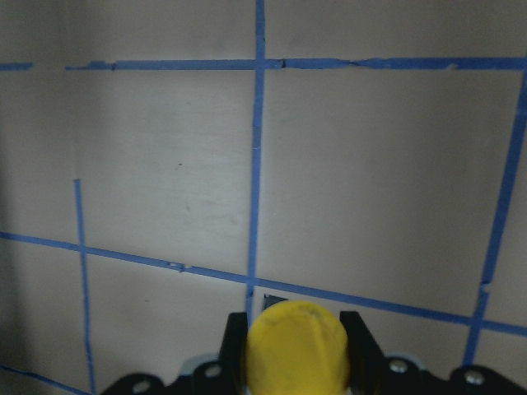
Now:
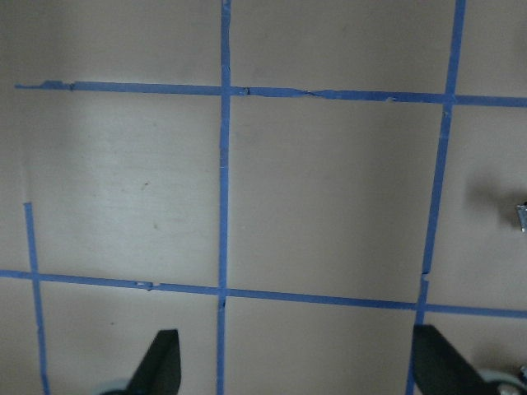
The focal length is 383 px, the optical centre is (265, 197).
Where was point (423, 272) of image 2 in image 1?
[483, 282]
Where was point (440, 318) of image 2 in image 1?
[500, 337]
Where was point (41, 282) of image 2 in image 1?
[87, 255]
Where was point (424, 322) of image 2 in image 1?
[479, 341]
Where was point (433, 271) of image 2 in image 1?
[496, 282]
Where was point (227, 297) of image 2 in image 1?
[256, 287]
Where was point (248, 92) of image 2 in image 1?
[283, 65]
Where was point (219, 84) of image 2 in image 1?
[253, 57]
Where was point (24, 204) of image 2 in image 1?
[73, 180]
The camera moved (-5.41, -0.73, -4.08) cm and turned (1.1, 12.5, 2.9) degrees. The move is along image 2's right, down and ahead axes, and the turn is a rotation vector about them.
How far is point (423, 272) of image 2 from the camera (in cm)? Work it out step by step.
Same point in image 1: (483, 282)
Lens distortion: small
With the camera's turn undone = (483, 282) rotated by (-1.1, -12.5, -2.9) degrees = (388, 273)
Parallax in x = 388 − 423 = -35 px
Pixels from centre = 388 − 265 = 123 px
Depth = (focal length × move right − pixels from centre × move ahead) ÷ parallax = (383 × (-5.41) − 123 × (-4.08)) ÷ (-35) = (-2072.03 − (-501.84)) ÷ (-35) = -1570.19 ÷ (-35) = 44.9 cm
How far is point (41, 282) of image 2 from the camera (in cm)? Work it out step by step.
Same point in image 1: (87, 255)
Lens distortion: small
With the camera's turn undone = (87, 255) rotated by (-1.1, -12.5, -2.9) degrees = (-25, 284)
Parallax in x = -25 − 41 = -66 px
Pixels from centre = -25 − 265 = -290 px
Depth = (focal length × move right − pixels from centre × move ahead) ÷ parallax = (383 × (-5.41) − (-290) × (-4.08)) ÷ (-66) = (-2072.03 − 1183.2) ÷ (-66) = -3255.23 ÷ (-66) = 49.3 cm
